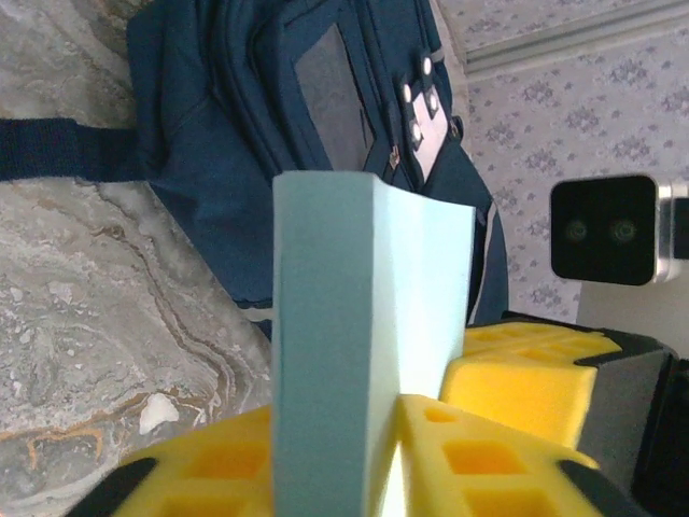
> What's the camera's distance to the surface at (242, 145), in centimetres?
17.8 centimetres.
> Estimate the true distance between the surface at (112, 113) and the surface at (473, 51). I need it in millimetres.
693 millimetres.
